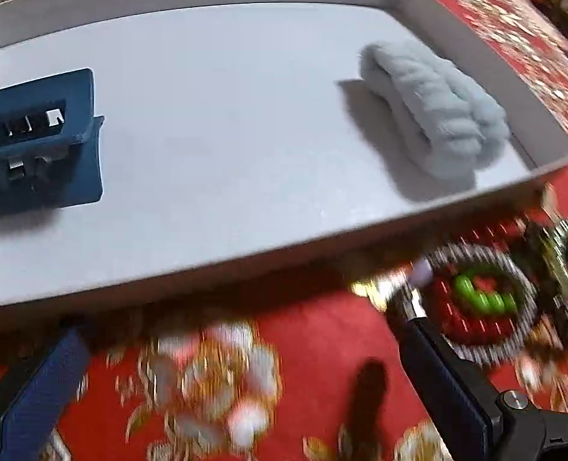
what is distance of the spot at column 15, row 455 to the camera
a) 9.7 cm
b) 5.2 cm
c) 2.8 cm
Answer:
b
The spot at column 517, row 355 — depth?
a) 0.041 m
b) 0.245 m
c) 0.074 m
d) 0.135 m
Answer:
d
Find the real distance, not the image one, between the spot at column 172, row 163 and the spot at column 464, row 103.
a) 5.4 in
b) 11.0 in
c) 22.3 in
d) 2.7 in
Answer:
a
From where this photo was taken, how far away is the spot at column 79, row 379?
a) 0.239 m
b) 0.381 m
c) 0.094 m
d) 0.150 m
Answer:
c
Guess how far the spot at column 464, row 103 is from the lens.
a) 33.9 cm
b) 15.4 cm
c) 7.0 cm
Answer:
b
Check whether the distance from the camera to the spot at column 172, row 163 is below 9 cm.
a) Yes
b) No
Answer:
b
